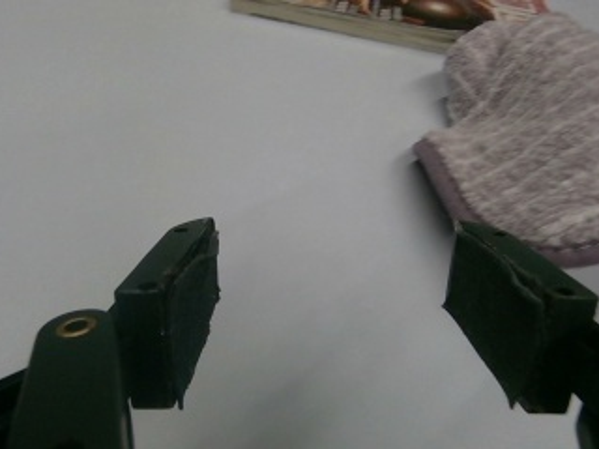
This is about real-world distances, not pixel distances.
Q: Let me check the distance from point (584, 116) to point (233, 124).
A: around 0.165 m
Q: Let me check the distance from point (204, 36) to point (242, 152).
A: around 0.119 m
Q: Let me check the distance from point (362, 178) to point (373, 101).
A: around 0.069 m
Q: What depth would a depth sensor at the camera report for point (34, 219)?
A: around 0.164 m
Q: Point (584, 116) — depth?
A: around 0.177 m
